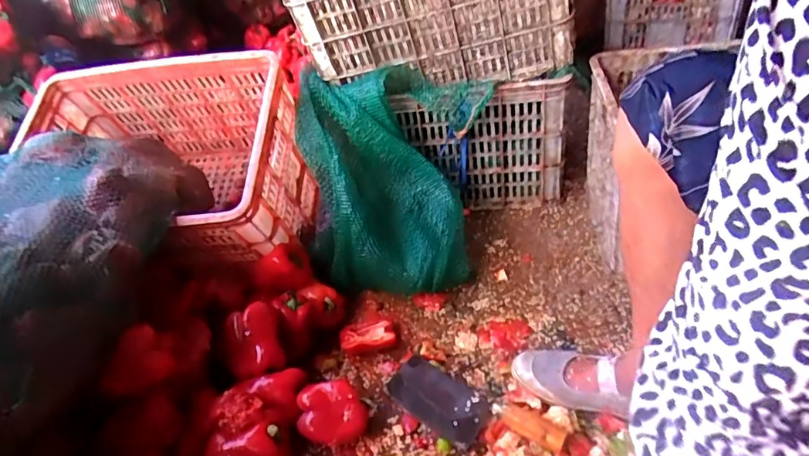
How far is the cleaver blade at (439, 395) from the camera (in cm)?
72.7
